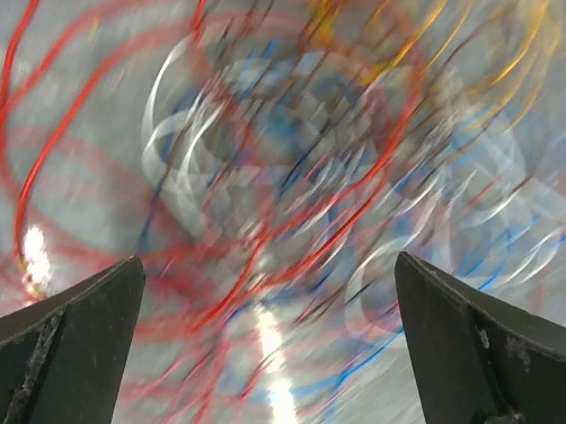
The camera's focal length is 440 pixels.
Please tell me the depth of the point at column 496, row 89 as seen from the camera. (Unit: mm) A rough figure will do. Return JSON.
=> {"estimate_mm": 326}
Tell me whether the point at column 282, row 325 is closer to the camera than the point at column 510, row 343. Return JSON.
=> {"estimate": false}
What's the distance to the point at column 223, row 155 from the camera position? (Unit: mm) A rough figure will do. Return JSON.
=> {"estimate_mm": 259}
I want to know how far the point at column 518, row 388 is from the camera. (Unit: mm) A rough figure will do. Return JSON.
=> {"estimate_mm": 76}
